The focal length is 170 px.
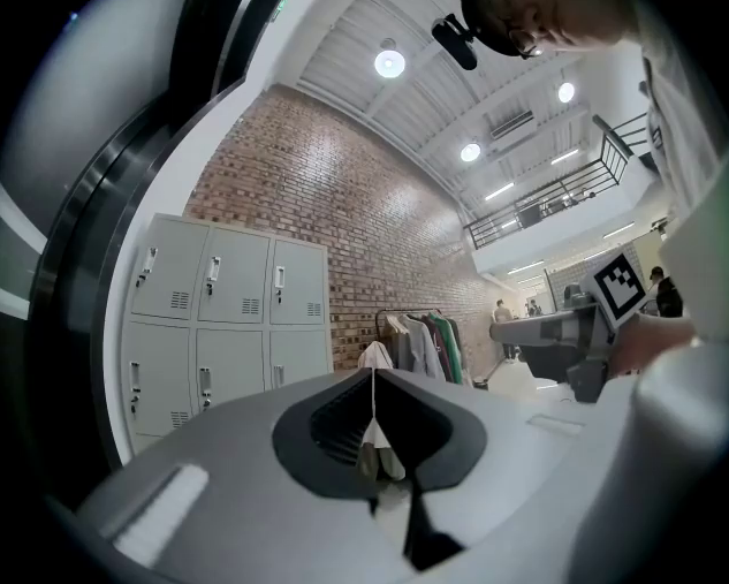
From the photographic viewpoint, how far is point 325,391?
3.00 inches

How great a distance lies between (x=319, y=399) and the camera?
0.069 m

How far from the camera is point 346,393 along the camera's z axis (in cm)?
7.9

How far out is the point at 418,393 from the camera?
0.237 ft
